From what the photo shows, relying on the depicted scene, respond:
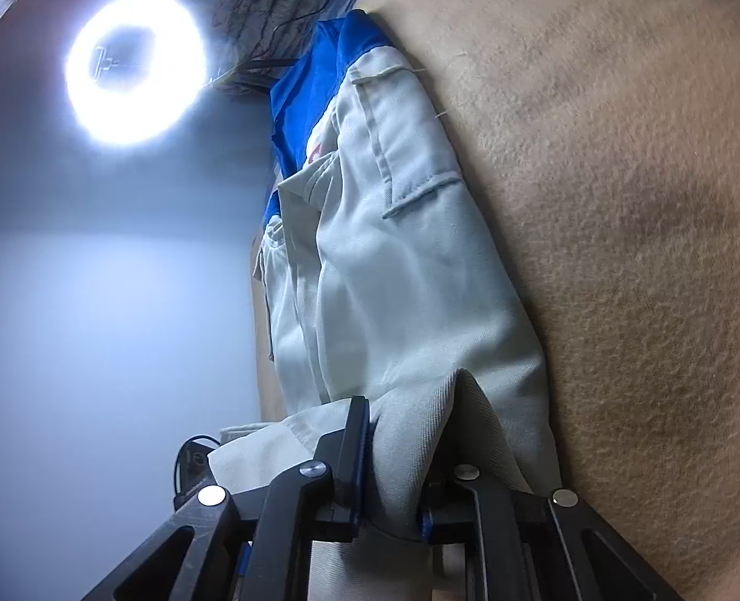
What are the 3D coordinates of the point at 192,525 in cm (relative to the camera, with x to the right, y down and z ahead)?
(-4.0, 4.8, 5.1)

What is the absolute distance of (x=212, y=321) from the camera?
0.720 m

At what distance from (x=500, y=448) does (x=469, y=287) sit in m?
0.062

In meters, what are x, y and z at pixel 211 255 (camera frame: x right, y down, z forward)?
(-0.415, -0.120, 0.785)

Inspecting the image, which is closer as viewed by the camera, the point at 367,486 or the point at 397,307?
the point at 367,486

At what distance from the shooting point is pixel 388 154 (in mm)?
164

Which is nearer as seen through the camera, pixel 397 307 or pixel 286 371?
pixel 397 307

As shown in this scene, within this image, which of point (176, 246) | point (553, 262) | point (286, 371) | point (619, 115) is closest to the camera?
point (619, 115)

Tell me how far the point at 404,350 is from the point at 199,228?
792 millimetres

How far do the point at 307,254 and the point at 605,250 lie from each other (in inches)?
8.68

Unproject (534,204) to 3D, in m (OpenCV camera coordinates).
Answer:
(0.059, -0.035, 0.105)

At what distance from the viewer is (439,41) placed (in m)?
0.144

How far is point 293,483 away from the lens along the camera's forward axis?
0.069 m

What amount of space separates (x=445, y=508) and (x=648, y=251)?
8.8 centimetres

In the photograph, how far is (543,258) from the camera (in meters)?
0.103

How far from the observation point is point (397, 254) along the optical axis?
0.524ft

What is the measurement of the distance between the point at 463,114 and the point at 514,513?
15.7 centimetres

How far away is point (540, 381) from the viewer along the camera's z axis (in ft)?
0.323

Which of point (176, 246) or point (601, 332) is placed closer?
point (601, 332)

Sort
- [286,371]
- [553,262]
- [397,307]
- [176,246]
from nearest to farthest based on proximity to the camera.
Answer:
1. [553,262]
2. [397,307]
3. [286,371]
4. [176,246]

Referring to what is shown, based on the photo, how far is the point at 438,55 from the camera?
14.6cm

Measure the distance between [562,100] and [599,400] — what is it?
4.04 inches

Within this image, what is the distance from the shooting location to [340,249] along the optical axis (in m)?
0.195
